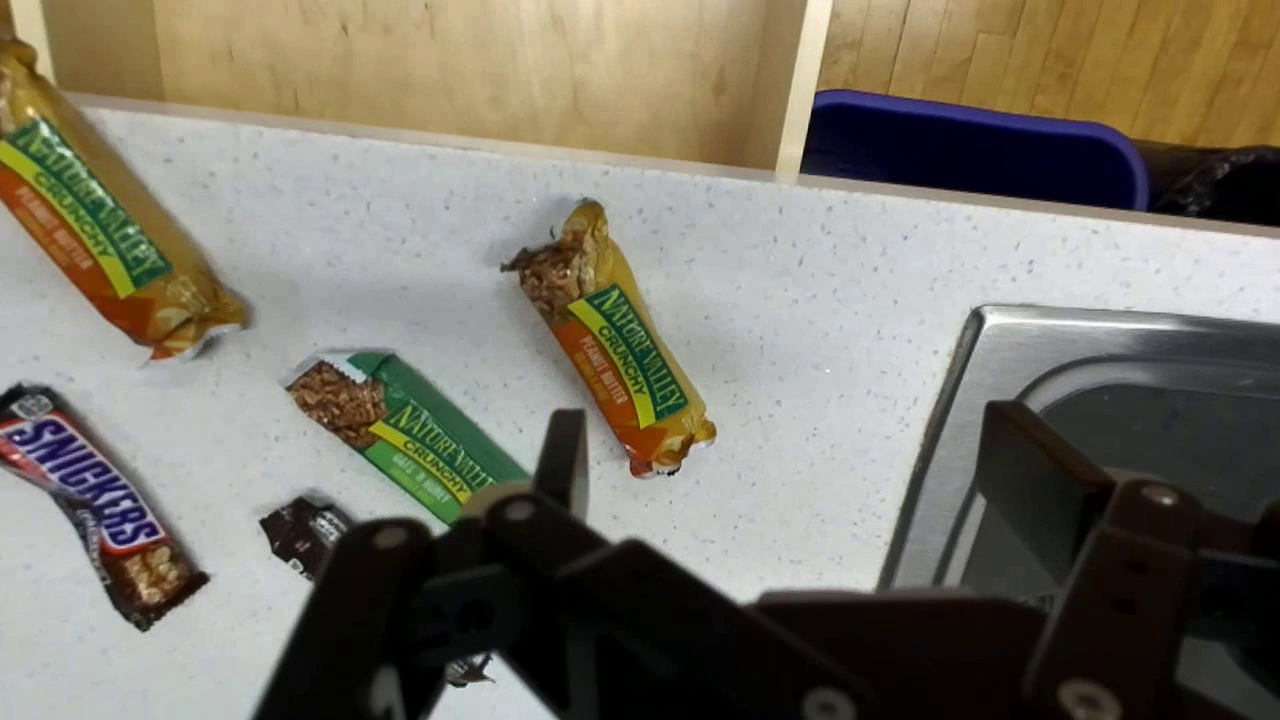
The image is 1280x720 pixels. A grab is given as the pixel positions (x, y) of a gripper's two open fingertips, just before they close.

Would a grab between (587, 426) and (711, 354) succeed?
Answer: Yes

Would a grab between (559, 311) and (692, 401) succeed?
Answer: No

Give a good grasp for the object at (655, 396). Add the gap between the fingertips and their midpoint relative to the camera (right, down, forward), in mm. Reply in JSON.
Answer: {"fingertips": [[560, 372], [677, 308]], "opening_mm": 61, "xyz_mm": [-13, -5, 327]}

